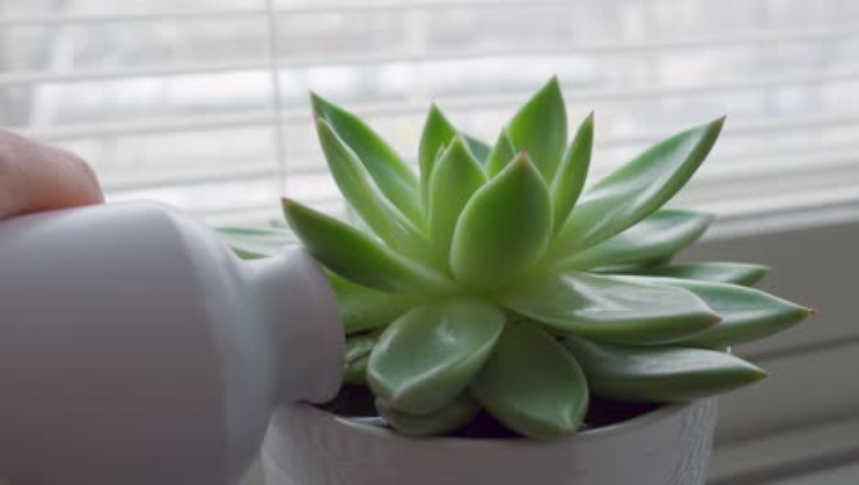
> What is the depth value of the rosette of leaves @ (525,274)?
The rosette of leaves @ (525,274) sits about 0.496 meters away.
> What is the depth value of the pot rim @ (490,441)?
The pot rim @ (490,441) sits about 0.452 meters away.
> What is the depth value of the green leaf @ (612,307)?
The green leaf @ (612,307) sits about 0.472 meters away.
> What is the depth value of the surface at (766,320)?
The surface at (766,320) sits about 0.484 meters away.
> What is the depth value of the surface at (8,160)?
The surface at (8,160) sits about 0.443 meters away.
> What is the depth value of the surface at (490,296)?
The surface at (490,296) sits about 0.493 meters away.
